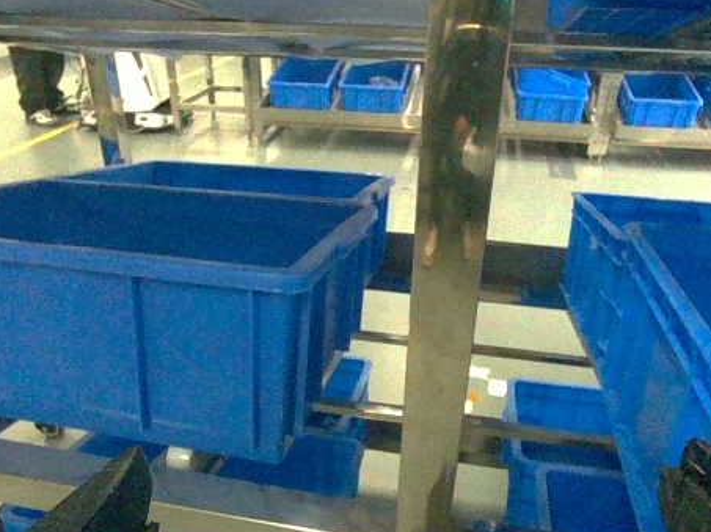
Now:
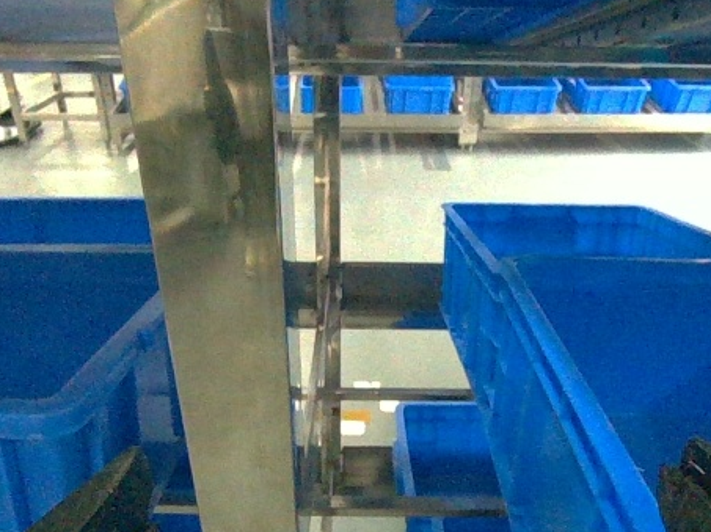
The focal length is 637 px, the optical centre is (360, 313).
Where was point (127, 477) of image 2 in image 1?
on the gripper
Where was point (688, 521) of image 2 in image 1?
on the gripper
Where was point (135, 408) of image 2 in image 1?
[326, 302]
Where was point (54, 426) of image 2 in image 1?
[290, 285]
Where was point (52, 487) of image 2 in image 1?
[278, 336]
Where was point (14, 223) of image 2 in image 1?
[198, 184]
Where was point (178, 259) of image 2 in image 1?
[435, 137]
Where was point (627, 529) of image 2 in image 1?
out of view
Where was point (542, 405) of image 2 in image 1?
[652, 330]
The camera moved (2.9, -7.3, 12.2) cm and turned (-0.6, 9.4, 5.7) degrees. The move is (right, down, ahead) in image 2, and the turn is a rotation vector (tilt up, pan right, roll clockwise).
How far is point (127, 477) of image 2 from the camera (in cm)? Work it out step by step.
Match in image 1: it moves with the camera, so can't triangulate
Depth by eye ≈ 9.0 cm
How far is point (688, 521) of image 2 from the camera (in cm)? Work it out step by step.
Match in image 1: it moves with the camera, so can't triangulate
Depth by eye ≈ 9.7 cm
